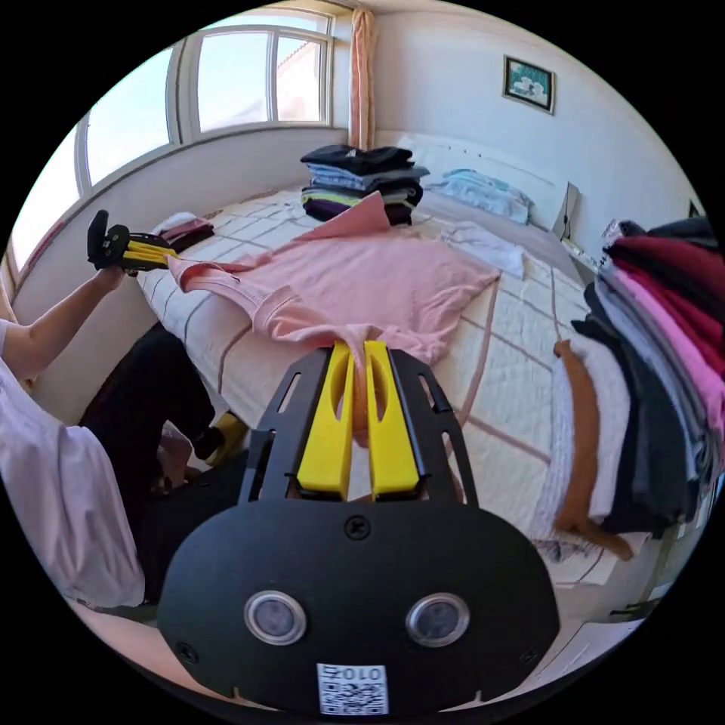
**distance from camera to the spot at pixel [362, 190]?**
0.539 m

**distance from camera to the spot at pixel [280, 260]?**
0.481 m

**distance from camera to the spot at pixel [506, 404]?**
0.280 m

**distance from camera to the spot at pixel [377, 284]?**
0.424 m

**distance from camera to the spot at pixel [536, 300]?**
0.457 m

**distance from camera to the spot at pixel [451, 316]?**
0.380 m

